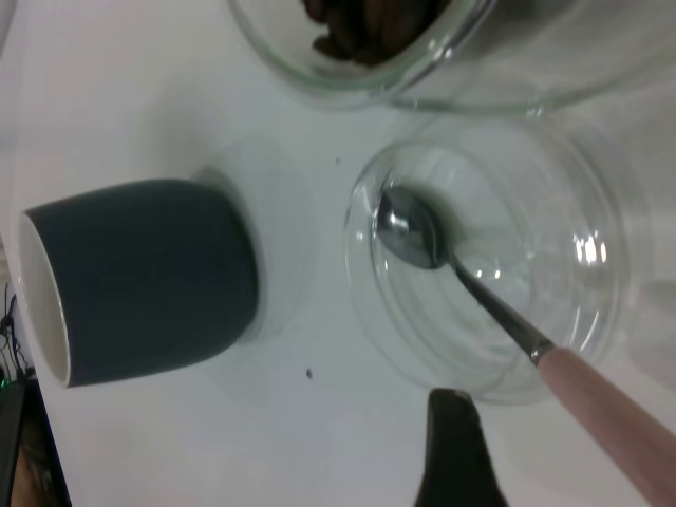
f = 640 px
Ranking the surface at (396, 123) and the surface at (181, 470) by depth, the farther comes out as the surface at (181, 470).
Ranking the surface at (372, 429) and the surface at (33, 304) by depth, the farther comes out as the surface at (33, 304).
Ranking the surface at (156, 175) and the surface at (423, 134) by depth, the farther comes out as the surface at (156, 175).
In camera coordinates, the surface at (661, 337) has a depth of 155 mm.
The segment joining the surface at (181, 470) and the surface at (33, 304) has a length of 197 mm.
